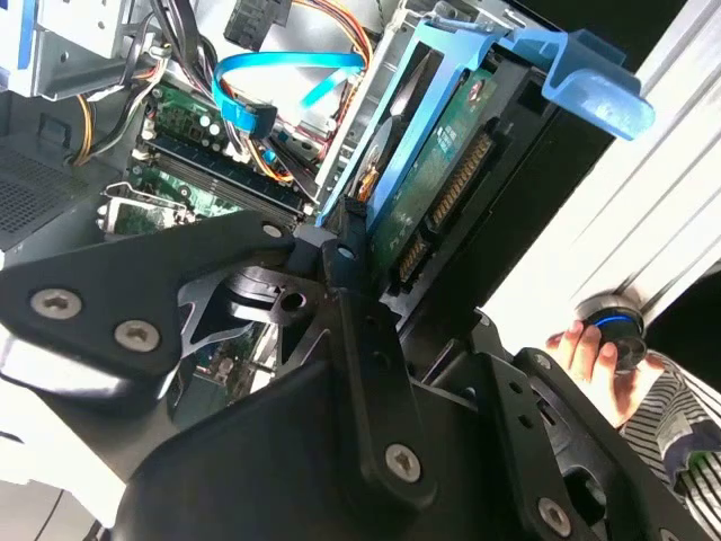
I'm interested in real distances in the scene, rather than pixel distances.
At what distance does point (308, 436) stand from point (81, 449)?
31 mm

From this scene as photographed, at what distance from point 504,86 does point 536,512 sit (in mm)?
84

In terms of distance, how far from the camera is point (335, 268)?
11.3 cm

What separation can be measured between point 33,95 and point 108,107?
0.523ft

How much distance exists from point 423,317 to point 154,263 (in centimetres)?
6.6

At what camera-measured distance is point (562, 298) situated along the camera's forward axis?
0.464 metres

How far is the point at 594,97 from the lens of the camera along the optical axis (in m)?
0.084

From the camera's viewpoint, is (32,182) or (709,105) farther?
(709,105)

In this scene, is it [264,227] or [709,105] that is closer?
[264,227]

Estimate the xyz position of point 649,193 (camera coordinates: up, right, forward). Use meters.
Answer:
(0.068, 0.265, 0.403)

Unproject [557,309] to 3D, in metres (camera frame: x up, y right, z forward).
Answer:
(-0.043, 0.211, 0.472)

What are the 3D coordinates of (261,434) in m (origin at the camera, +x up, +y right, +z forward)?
(-0.024, -0.014, 0.065)

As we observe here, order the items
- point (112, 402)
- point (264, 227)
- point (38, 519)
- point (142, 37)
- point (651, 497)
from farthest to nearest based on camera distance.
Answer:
point (38, 519), point (142, 37), point (264, 227), point (651, 497), point (112, 402)

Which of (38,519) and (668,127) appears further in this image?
(38,519)

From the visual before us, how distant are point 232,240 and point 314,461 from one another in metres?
0.053

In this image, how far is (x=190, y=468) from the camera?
56mm

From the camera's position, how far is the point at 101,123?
0.375 meters

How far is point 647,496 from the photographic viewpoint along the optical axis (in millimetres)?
83

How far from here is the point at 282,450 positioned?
0.064 meters

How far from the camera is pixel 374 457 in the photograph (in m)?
0.061

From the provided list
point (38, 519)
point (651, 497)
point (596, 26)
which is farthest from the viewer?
point (38, 519)

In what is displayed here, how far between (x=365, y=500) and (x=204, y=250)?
5.8cm

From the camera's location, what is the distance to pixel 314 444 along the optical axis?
67mm
